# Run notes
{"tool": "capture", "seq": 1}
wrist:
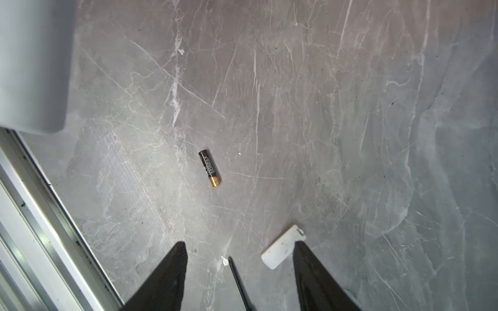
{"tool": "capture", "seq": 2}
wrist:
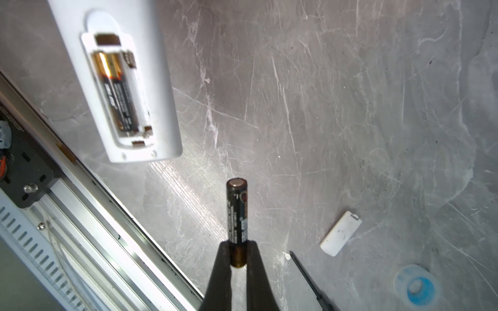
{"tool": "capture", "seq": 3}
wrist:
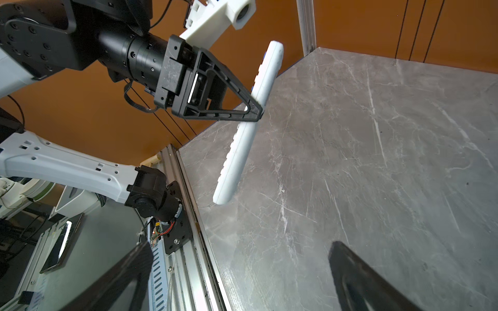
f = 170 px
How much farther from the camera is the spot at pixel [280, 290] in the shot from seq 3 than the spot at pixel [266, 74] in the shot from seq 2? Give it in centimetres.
5.4
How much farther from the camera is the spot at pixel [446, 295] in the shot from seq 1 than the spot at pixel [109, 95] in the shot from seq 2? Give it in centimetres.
16.2
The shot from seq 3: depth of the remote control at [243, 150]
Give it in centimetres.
20.1
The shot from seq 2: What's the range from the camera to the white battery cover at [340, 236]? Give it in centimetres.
23.1
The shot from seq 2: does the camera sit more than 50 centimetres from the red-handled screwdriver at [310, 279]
No.
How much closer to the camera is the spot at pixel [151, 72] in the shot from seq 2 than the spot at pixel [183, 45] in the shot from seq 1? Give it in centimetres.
11.4
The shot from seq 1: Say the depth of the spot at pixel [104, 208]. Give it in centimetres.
20.2
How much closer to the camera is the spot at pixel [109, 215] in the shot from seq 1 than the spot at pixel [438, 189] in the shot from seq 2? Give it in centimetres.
3.1
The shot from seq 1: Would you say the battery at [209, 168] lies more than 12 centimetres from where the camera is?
Yes.
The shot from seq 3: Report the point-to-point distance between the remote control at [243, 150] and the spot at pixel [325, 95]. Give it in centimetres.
45.0
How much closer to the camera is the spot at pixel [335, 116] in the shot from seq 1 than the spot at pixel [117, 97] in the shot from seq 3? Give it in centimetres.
32.5
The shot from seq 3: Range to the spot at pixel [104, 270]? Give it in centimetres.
45.2
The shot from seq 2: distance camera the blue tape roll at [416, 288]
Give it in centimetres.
23.4
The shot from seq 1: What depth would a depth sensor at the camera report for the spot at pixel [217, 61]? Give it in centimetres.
21.9
